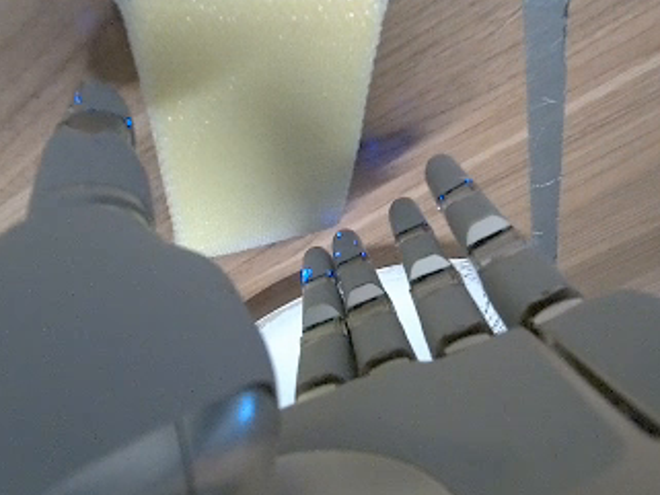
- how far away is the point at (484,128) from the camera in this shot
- 21.8 cm
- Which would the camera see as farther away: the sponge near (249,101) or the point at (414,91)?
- the point at (414,91)
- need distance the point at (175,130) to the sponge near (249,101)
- 2.6 cm
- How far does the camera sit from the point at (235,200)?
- 18.4 cm
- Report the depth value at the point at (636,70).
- 22.2 cm
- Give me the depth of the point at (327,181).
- 19.4 cm
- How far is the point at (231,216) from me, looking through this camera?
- 19.0 cm
